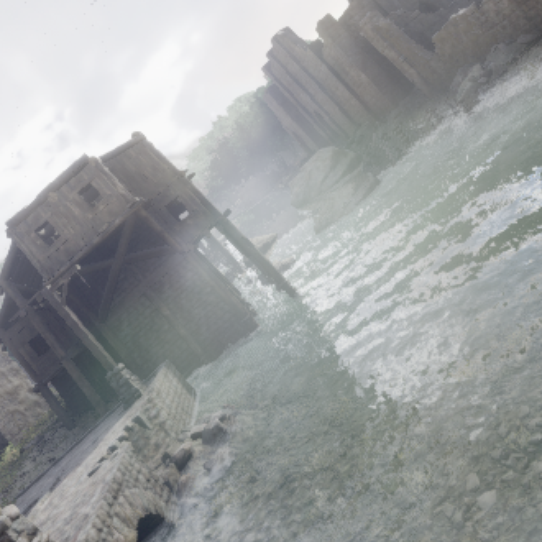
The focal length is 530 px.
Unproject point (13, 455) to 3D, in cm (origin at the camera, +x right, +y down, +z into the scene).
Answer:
(-1320, 916, 2779)

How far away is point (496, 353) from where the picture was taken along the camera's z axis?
351 inches

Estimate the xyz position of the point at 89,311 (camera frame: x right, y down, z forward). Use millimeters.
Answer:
(-7958, 1614, 22918)

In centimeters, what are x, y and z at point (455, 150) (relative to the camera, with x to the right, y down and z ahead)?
(833, -565, 2411)

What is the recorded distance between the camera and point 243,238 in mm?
24317

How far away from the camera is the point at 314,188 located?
42854 mm

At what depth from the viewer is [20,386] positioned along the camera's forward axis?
3511 centimetres

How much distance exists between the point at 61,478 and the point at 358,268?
11746 mm

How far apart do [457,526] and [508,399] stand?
201 centimetres

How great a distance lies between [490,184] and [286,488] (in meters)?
11.4

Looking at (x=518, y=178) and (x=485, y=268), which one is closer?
(x=485, y=268)

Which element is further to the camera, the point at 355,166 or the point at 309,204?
the point at 309,204

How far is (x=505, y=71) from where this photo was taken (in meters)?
26.2

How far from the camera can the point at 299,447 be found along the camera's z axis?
36.1 feet

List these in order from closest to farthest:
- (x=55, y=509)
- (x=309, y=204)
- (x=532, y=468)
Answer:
(x=532, y=468), (x=55, y=509), (x=309, y=204)

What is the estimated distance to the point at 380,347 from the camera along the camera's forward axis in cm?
1245

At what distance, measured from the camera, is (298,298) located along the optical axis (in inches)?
877

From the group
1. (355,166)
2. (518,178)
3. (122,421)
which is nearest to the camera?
(518,178)

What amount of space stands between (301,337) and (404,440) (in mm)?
8952

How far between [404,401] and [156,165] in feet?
57.2

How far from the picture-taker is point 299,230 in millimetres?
40656

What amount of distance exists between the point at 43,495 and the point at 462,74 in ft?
96.7

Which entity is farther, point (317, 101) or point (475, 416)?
point (317, 101)
